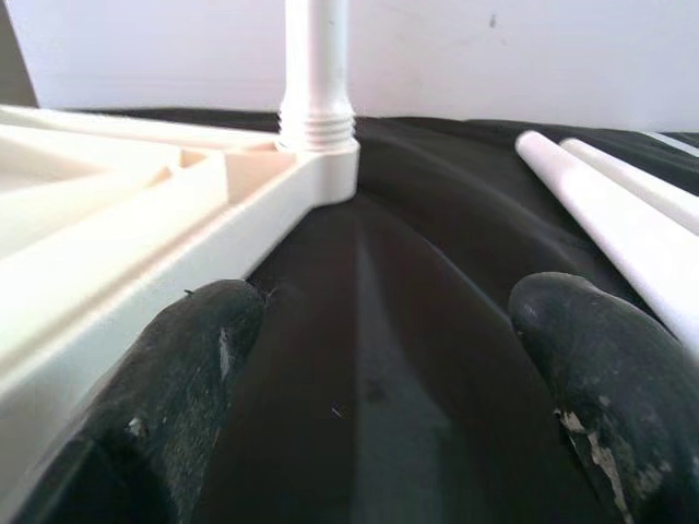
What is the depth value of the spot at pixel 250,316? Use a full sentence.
From where the picture was taken, the spot at pixel 250,316 is about 3.6 in away.
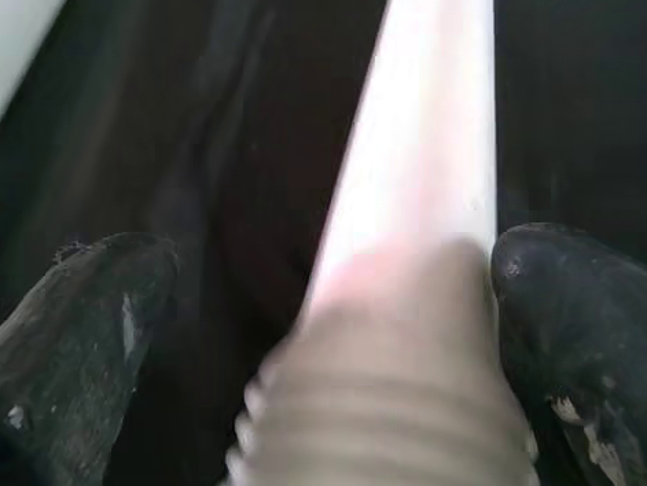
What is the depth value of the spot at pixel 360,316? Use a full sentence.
From where the picture was taken, the spot at pixel 360,316 is about 3.6 in away.
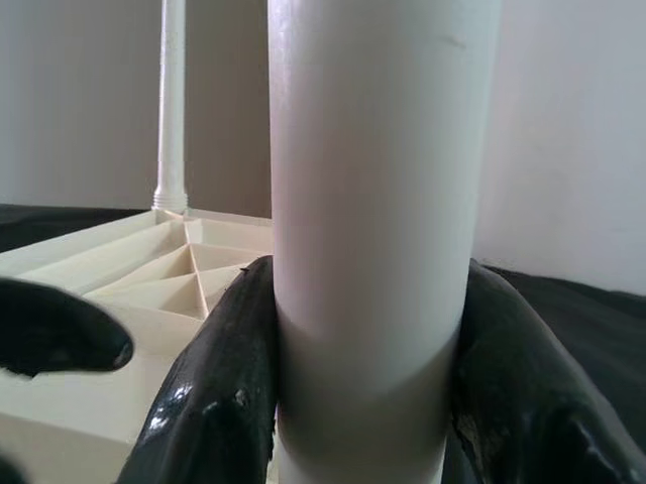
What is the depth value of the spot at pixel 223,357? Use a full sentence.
From where the picture was taken, the spot at pixel 223,357 is about 2.4 in away.
